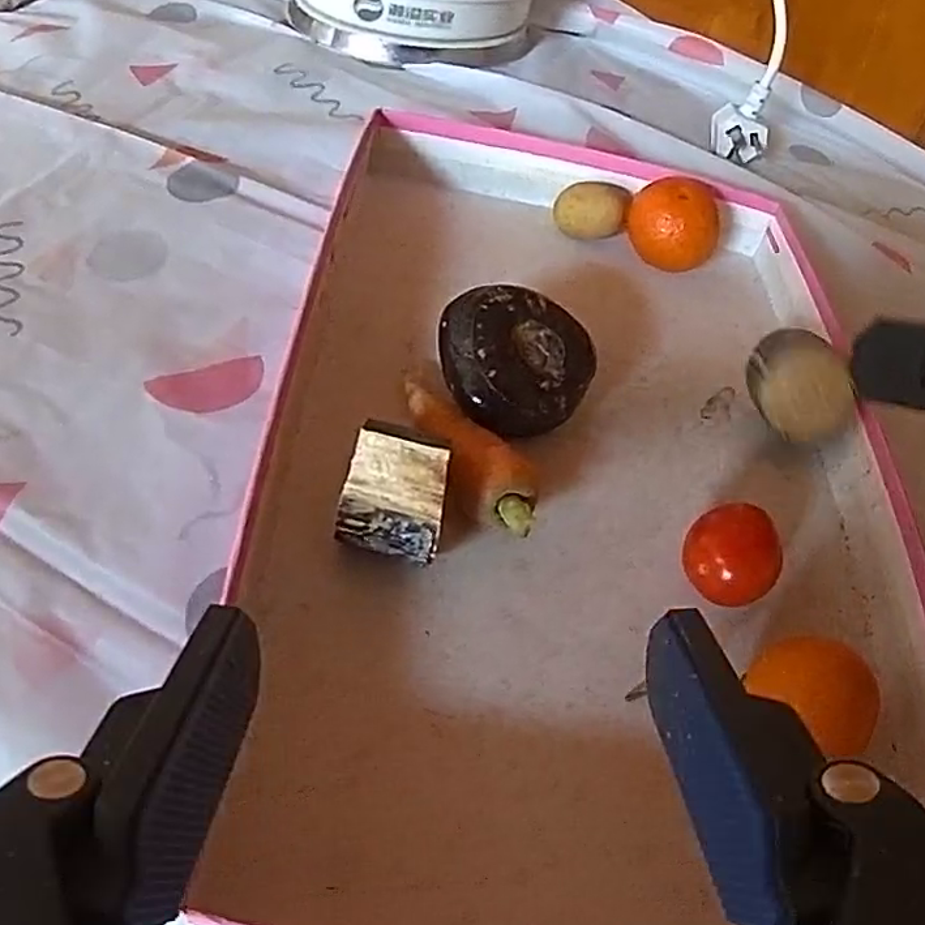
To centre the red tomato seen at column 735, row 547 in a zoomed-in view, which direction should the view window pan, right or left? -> right
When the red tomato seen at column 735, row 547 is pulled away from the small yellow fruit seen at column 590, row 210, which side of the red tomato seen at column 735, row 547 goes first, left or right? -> right
